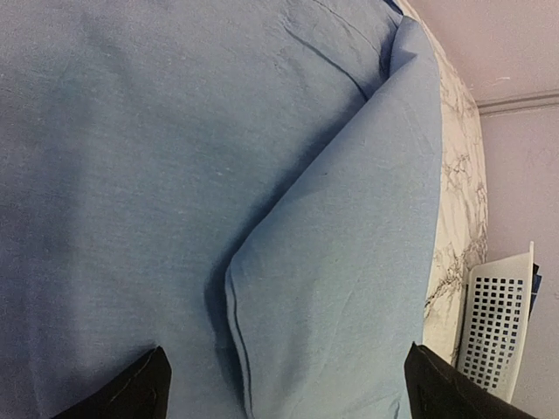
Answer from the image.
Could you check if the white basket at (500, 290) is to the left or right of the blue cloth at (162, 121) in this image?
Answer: right
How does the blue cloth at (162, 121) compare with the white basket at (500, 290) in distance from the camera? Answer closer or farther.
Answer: closer
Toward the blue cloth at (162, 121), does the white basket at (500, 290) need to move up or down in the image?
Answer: up
